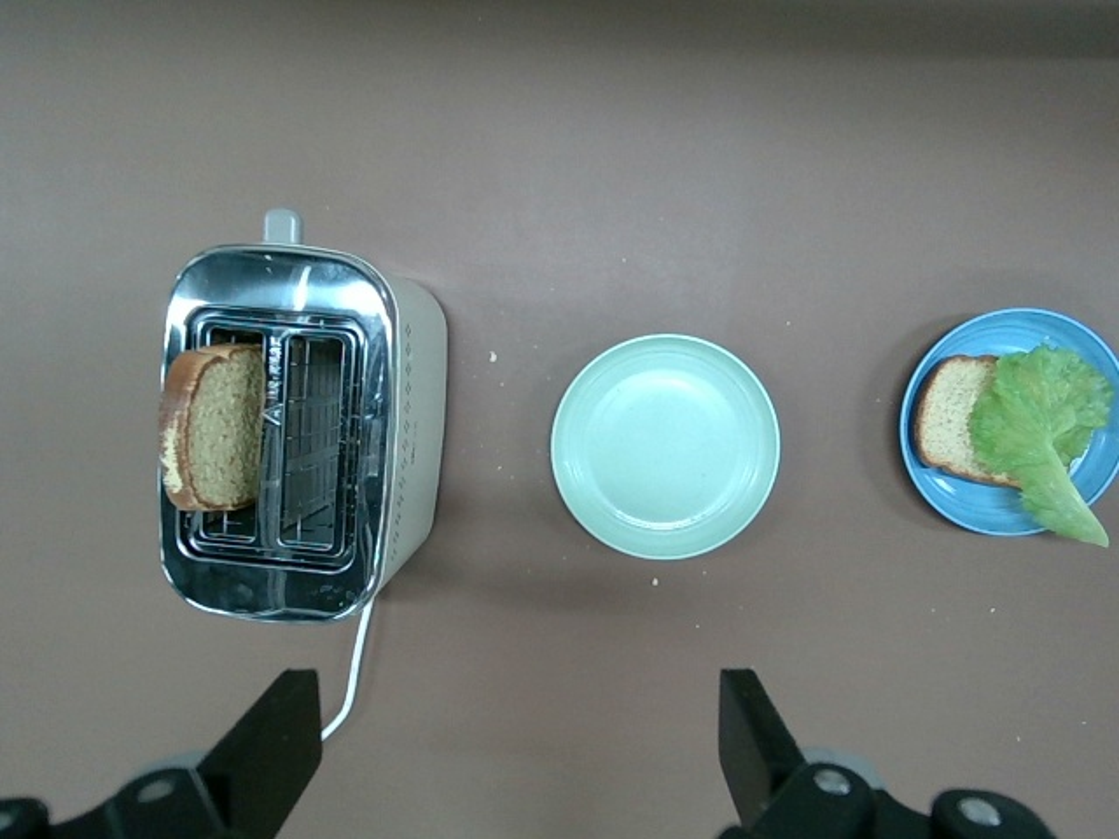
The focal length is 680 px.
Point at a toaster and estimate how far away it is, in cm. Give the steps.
Pixel: (347, 332)
Edges: (294, 622), (309, 246)
Size in the image = √((309 - 294)² + (622 - 246)²) = 376 px
Real size ≈ 24.5 cm
Distance from the camera = focal length × real size / size in the image = 680 × 24.5 / 376 = 44.3 cm
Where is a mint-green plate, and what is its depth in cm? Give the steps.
Pixel: (667, 436)
Edges: (551, 446), (778, 446)
Size in the image = 778 - 551 = 227 px
Real size ≈ 19.8 cm
Distance from the camera = focal length × real size / size in the image = 680 × 19.8 / 227 = 59.3 cm
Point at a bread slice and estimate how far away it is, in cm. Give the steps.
Pixel: (212, 402)
Edges: (211, 346), (211, 509)
Size in the image = 509 - 346 = 163 px
Real size ≈ 10.1 cm
Distance from the camera = focal length × real size / size in the image = 680 × 10.1 / 163 = 42.1 cm
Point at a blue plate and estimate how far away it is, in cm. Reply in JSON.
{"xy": [981, 507], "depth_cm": 60.0}
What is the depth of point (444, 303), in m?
0.605
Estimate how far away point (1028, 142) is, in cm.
57.9
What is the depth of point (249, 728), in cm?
12.2
